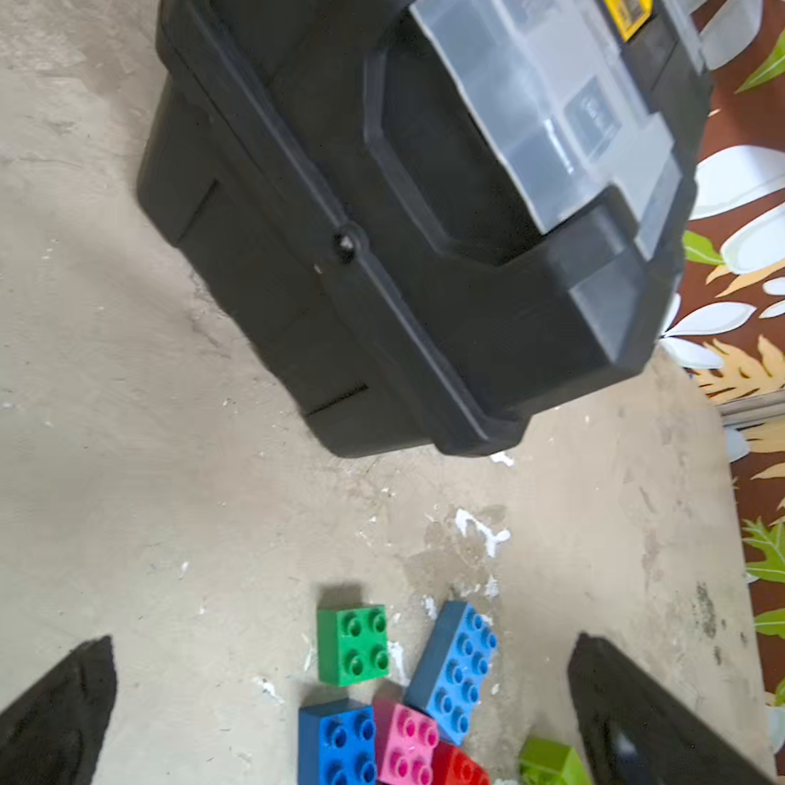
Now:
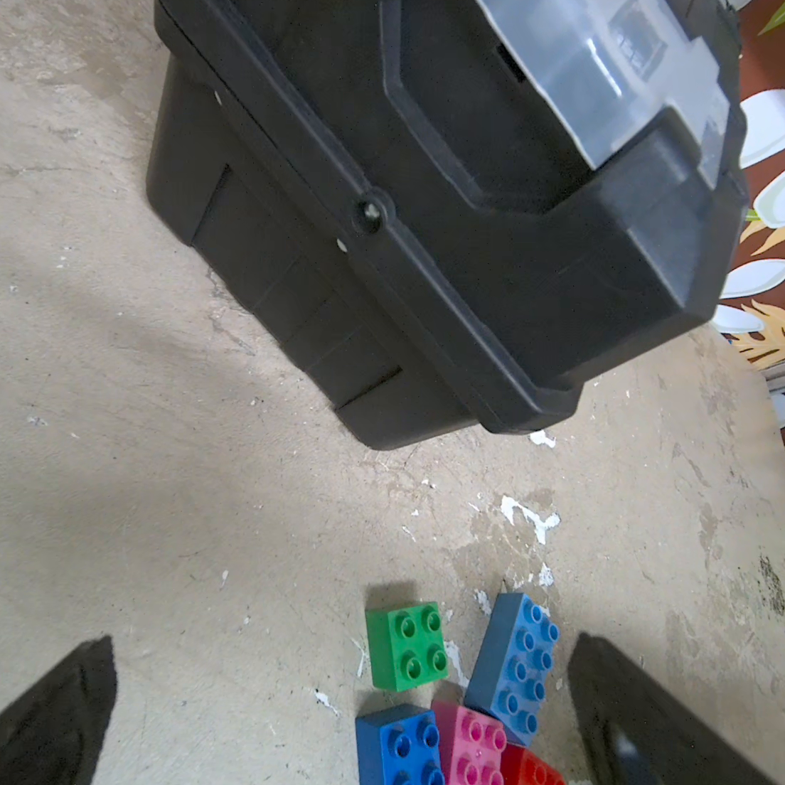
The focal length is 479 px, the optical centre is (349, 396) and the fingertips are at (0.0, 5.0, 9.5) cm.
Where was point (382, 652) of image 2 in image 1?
[328, 648]
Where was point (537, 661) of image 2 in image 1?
[475, 666]
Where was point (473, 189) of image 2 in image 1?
[439, 234]
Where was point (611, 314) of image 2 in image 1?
[552, 361]
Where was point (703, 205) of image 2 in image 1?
[638, 274]
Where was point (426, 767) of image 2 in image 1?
[360, 758]
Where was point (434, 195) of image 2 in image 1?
[403, 236]
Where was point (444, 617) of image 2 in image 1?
[391, 619]
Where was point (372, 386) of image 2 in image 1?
[341, 398]
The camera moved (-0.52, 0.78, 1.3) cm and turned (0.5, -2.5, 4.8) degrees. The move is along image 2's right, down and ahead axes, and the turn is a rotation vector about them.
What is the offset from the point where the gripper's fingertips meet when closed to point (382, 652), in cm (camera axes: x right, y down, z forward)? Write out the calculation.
Match in image 1: (328, 648)
Lens distortion: small
Without the rotation = (328, 648) rotated by (-0.5, 2.5, -4.8) degrees = (370, 653)
Disparity in x = 370 - 382 = -12 px
Pixels from centre = 370 - 349 = 21 px
Depth = (focal length · move right - pixels from centre · move ahead) / disparity = (479 · (-0.52) - 21 · 1.3) / (-12) = (-249.08 - 27.3) / (-12) = -276.38 / (-12) = 23.0 cm
Right of the camera ≈ 1.6 cm
Down from the camera ≈ 11.5 cm
From the fingertips = (right, down, depth) - fingertips = (1.6, 11.5, 23.0) - (0.0, 5.0, 9.5) = (1.6, 6.5, 13.5) cm
Between the fingers? no
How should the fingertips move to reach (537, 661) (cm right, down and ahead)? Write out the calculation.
Match in image 1: (475, 666)
Lens distortion: small, but non-square pixels can throw off triangulation
Depth by eye ≈ 26.2 cm
Right of the camera ≈ 10.3 cm
Down from the camera ≈ 13.6 cm
From the fingertips = (right, down, depth) - fingertips = (10.3, 13.6, 26.2) - (0.0, 5.0, 9.5) = (10.3, 8.6, 16.7) cm
Between the fingers? no
